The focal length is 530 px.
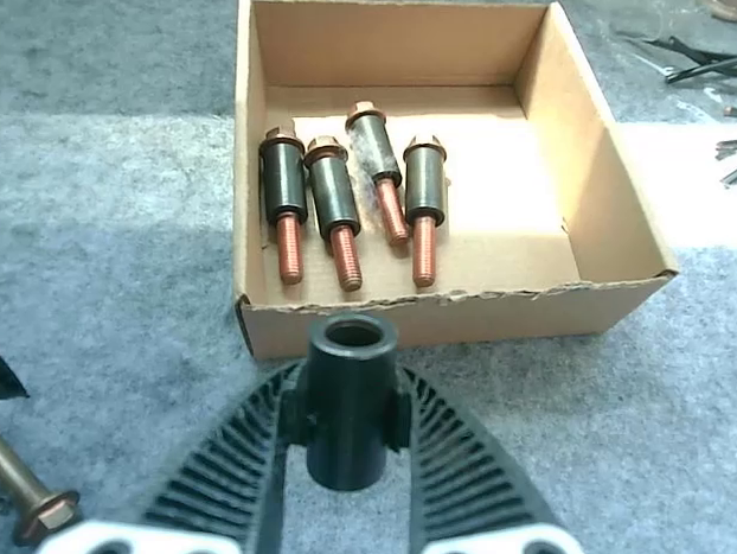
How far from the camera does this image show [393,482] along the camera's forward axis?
0.192m

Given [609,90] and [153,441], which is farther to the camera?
[609,90]

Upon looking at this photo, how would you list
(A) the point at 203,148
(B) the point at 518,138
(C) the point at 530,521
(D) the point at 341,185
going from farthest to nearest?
(B) the point at 518,138 → (A) the point at 203,148 → (D) the point at 341,185 → (C) the point at 530,521

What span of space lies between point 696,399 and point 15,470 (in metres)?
0.253

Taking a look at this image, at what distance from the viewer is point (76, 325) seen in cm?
20.9

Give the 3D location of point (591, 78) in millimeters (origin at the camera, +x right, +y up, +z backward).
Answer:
(99, 87, -235)

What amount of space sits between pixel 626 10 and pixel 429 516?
14.94 inches

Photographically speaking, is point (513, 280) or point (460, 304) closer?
point (460, 304)

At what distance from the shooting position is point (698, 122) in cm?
30.4

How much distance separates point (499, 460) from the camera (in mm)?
91

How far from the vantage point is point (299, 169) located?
23.8 centimetres

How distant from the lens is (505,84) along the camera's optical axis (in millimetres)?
298

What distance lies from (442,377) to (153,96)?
0.655 ft

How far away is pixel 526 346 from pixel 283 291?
0.104 metres

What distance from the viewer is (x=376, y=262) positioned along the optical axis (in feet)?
0.770

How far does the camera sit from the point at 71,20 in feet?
0.968

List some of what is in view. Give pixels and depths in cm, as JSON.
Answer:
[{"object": "cardboard box", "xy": [459, 310], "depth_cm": 18.6}, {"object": "bolt", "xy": [20, 482], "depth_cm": 17.1}, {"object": "black sleeve", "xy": [352, 399], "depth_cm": 10.7}]

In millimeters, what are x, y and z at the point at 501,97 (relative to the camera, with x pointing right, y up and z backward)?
(74, 99, -294)
